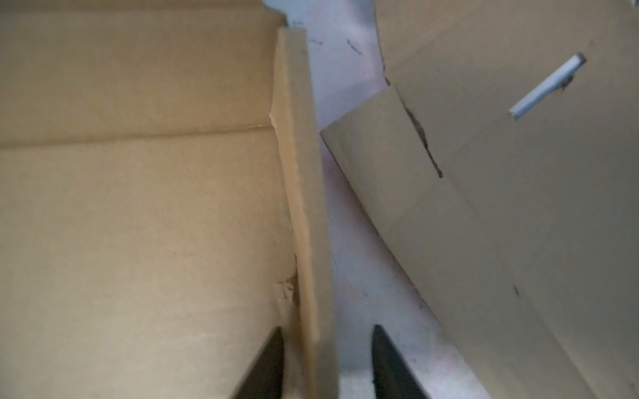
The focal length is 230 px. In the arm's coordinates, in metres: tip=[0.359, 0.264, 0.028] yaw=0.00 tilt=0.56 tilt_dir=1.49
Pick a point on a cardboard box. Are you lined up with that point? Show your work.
Cardboard box: at (162, 206)
Going straight down, the gripper lands at: (321, 326)
Error right in the image ≈ -0.071 m
Error up in the image ≈ 0.051 m
Image right, in the arm's axes = (cos(yaw), sin(yaw)) = (cos(0.00), sin(0.00)) = (1.000, 0.000)
Image up, in the arm's axes = (-sin(yaw), cos(yaw)) = (0.000, 1.000)
Move = error right × image right + error up × image up = -0.071 × (1.000, 0.000) + 0.051 × (0.000, 1.000) = (-0.071, 0.051) m
Target = tip + move = (0.359, 0.264) + (-0.071, 0.051) = (0.288, 0.315) m
Distance to move = √((-0.071)² + 0.051²) = 0.087 m
Lined up (within 0.02 m)? 0.087 ≥ 0.02, so no
